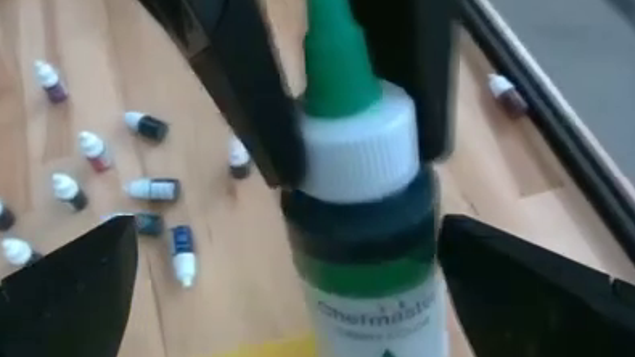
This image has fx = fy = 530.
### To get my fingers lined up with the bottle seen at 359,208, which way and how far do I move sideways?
right by 1.0 cm

